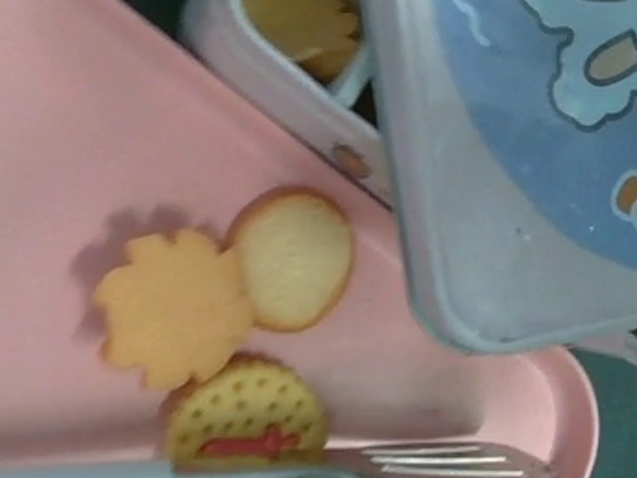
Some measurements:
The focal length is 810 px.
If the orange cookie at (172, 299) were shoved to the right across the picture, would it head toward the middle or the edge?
the middle
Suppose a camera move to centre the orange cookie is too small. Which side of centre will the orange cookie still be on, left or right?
left
